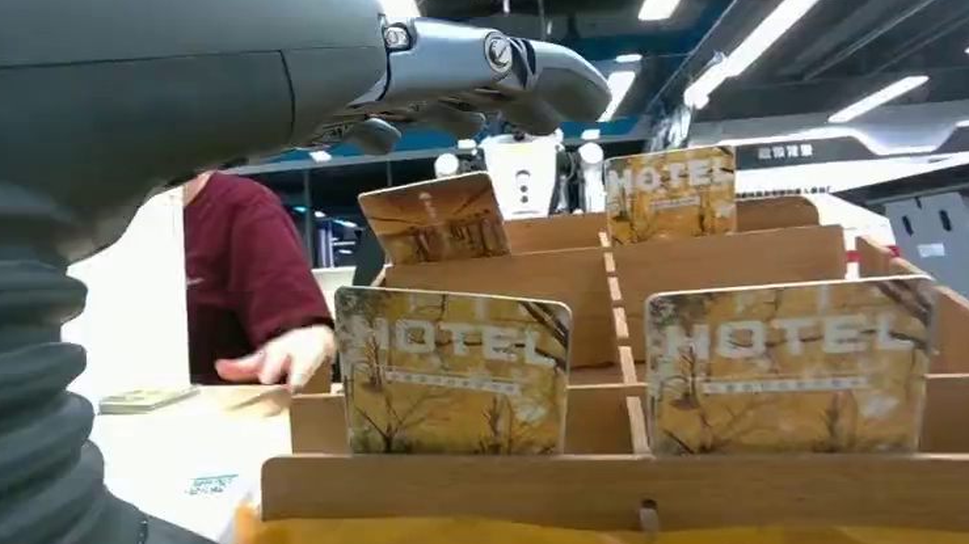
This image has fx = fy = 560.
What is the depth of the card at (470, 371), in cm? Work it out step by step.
Physical span ≈ 4.9 cm
Opposite edges: (343, 370), (567, 372)
Span in pixels = √((567 − 343)² + (372 − 370)²) = 224 px
Depth = focal length × physical span / span in pixels = 560 × 4.9 / 224 = 12.2 cm
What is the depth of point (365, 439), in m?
0.129
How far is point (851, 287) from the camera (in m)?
0.100
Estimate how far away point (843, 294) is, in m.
0.101
